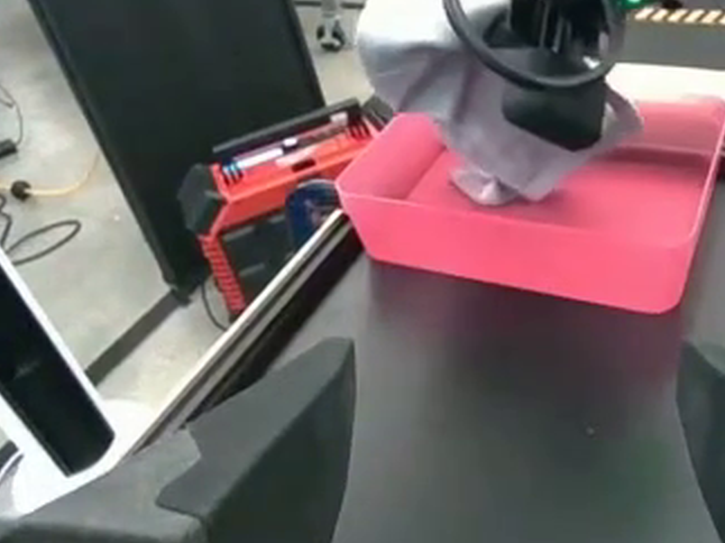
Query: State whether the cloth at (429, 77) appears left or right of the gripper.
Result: left
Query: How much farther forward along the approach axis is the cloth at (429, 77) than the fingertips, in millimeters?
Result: 388
